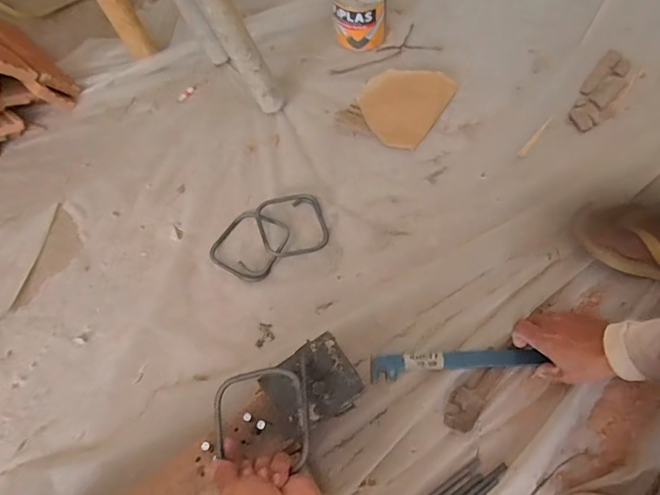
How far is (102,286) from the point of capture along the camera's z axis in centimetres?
70.7

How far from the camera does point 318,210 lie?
0.719 metres

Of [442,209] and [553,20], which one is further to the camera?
[553,20]

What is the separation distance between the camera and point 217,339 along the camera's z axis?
0.657 meters

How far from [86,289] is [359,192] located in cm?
41.6

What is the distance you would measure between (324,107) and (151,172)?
29.6cm

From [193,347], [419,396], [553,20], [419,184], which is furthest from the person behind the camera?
[553,20]

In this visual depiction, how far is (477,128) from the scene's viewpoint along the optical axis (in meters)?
0.762

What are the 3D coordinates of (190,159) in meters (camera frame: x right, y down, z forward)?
(-0.219, -0.140, 0.781)

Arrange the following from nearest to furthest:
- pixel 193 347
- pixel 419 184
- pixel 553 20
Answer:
pixel 193 347
pixel 419 184
pixel 553 20

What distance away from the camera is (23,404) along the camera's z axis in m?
0.649

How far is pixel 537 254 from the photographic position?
25.60 inches

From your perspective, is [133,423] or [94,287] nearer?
[133,423]

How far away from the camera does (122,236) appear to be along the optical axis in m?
0.734

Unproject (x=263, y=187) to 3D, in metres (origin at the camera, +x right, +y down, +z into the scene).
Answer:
(-0.101, -0.094, 0.750)

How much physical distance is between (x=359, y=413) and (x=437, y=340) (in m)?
0.140

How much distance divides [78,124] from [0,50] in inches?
5.76

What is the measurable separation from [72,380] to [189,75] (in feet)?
1.705

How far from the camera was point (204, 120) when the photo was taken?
813 mm

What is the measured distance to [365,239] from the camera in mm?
695

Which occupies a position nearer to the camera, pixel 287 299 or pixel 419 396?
pixel 419 396

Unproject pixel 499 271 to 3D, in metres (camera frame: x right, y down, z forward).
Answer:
(0.244, 0.035, 0.644)

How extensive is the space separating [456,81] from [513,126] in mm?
126
